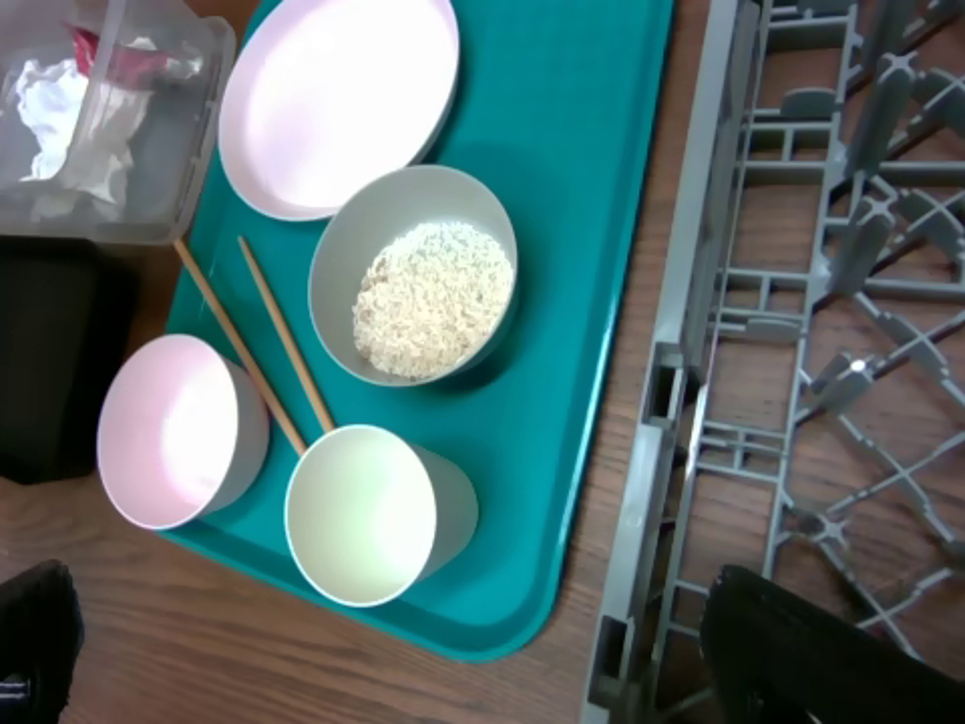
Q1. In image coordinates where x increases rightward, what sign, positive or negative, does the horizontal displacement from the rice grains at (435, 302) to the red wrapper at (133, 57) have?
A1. negative

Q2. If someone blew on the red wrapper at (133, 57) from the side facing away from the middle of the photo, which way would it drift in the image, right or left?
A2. right

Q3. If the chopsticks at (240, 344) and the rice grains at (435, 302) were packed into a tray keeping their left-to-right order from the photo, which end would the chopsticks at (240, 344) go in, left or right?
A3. left

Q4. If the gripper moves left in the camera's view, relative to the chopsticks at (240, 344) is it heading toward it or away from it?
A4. toward it

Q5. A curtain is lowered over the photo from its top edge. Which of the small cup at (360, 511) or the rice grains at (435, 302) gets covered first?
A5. the rice grains

